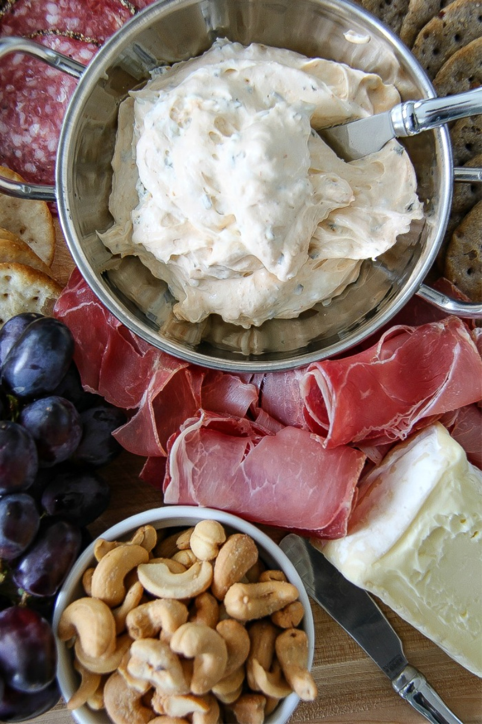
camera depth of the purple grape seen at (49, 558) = 11.0in
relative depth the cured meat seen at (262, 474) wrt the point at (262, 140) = 1.7in
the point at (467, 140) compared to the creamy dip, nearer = the creamy dip
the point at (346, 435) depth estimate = 12.4in
